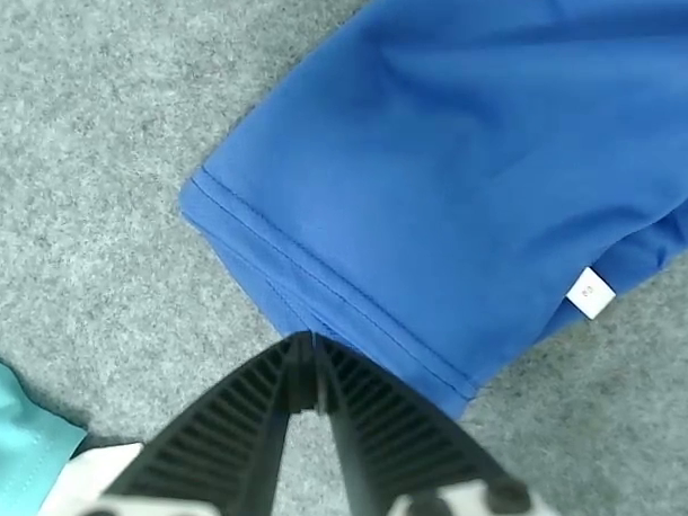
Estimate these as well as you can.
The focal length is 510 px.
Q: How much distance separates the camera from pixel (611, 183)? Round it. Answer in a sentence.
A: The camera sees pixel (611, 183) at a depth of 8 in.
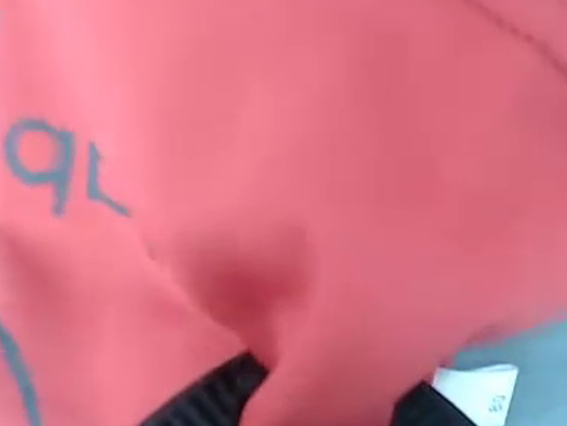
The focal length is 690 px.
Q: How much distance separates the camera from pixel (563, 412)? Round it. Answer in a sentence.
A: The camera sees pixel (563, 412) at a depth of 6 in.
